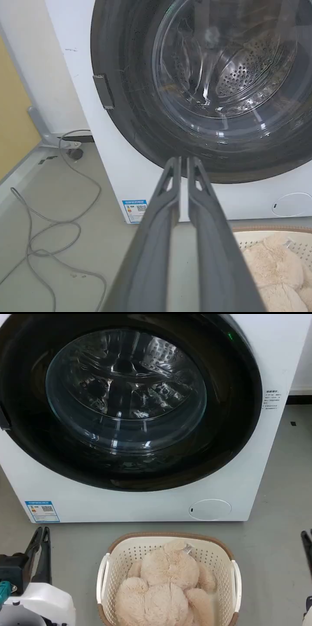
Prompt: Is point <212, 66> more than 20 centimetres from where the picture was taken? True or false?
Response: True.

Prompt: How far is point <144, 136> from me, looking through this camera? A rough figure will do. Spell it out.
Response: Forty-four centimetres.

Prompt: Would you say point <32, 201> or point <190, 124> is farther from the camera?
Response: Point <32, 201>.

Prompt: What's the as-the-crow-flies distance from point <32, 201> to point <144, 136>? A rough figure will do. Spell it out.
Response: Sixty-nine centimetres.

